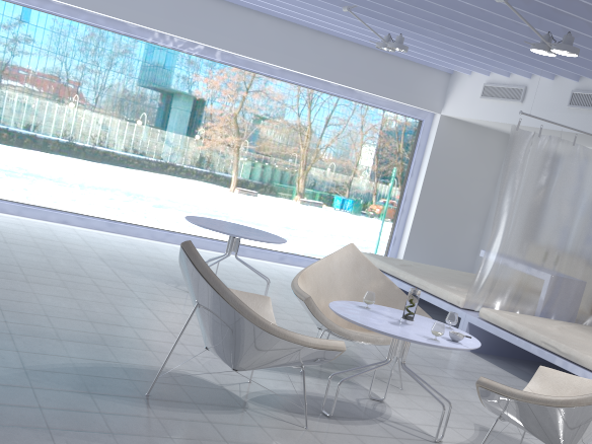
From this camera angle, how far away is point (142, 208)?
10793 mm

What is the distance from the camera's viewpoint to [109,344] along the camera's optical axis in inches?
195

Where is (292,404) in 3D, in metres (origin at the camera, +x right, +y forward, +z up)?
(-0.02, 4.61, -0.95)

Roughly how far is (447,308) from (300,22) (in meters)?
3.45

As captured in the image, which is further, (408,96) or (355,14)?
(408,96)

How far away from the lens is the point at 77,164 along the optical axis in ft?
34.2

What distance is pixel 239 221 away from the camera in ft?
37.1

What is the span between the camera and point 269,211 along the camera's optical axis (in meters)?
11.4

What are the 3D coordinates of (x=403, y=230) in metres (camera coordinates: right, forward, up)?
(1.25, 10.34, -0.10)

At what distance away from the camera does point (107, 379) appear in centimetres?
431

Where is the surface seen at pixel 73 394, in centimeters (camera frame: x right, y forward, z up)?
(-98, 398, -76)

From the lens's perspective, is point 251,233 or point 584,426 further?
point 251,233

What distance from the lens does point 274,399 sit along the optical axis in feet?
15.2

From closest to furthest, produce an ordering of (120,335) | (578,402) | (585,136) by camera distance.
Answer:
(578,402) < (120,335) < (585,136)

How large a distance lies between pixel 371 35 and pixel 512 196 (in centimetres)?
245

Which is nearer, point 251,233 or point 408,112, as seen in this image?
point 251,233

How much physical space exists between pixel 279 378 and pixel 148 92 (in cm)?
623

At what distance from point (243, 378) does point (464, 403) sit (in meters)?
1.49

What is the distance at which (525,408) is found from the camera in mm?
3988

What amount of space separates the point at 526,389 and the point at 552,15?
2.52 meters

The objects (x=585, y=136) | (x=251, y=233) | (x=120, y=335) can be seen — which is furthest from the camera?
(x=585, y=136)

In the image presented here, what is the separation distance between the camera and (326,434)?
4.25 meters

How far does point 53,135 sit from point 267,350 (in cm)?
688
